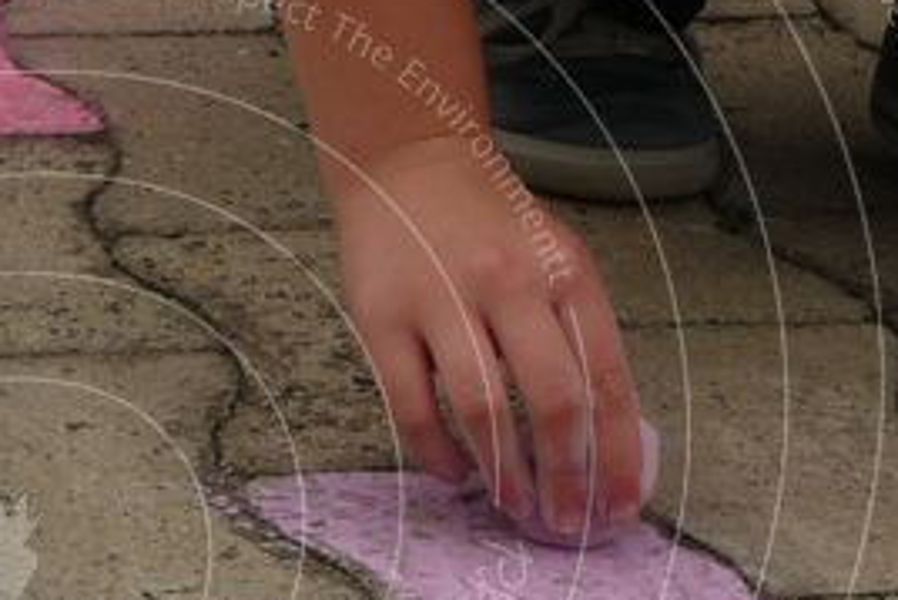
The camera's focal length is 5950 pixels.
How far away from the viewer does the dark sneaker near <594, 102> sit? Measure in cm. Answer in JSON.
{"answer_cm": 209.5}
